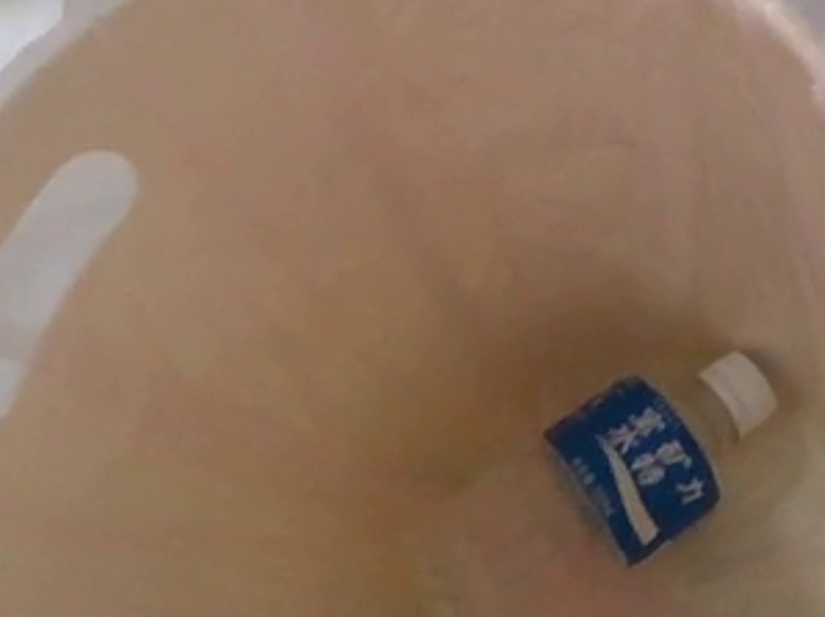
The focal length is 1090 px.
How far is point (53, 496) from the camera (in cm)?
32.0
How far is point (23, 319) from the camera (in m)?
0.31
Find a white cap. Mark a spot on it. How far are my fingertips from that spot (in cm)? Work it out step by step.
Where the fingertips would meet: at (482, 581), depth ≈ 9.3 cm
White cap: at (737, 380), depth ≈ 43.7 cm
Ahead = object depth − fingertip depth = 43.7 − 9.3 = 34.4 cm
Right of the fingertips ≈ 10.5 cm
Down from the fingertips ≈ 5.2 cm
Distance = √(ahead² + right² + down²) = √(34.4² + 10.5² + 5.2²) = 36.3 cm
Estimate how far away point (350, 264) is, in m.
0.40
